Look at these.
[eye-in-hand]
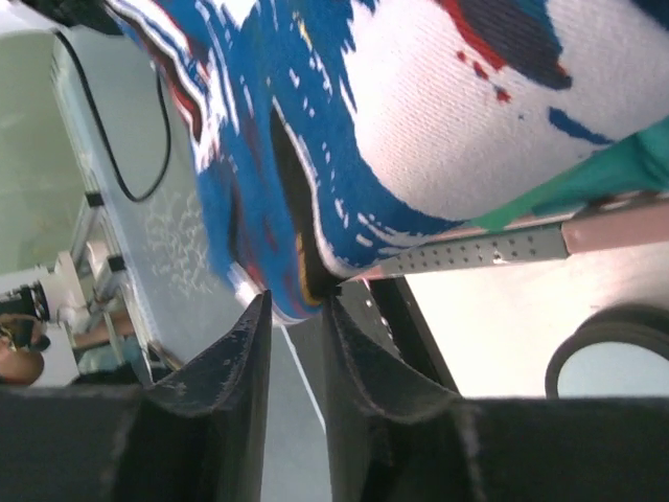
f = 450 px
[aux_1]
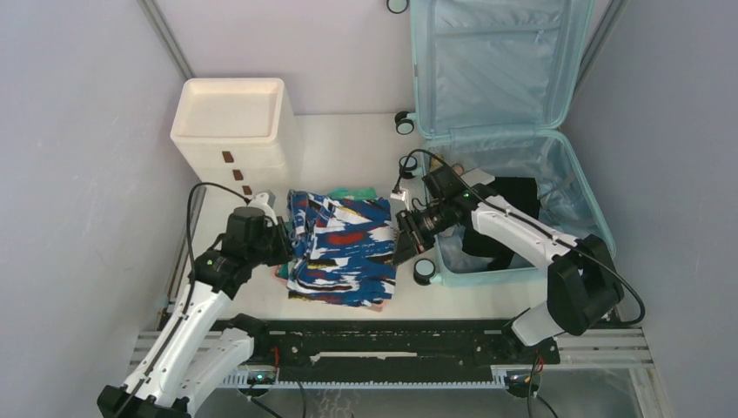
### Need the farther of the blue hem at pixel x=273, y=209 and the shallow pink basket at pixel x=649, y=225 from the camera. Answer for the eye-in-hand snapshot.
the blue hem

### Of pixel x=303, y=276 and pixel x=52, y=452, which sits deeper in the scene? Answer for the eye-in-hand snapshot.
pixel x=303, y=276

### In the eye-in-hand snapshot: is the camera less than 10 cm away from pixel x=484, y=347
no

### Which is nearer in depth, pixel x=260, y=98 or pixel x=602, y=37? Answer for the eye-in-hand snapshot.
pixel x=602, y=37

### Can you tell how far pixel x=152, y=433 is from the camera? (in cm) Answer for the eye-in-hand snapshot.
4.5 cm

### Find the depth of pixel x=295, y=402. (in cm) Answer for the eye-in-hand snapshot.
43.2 cm

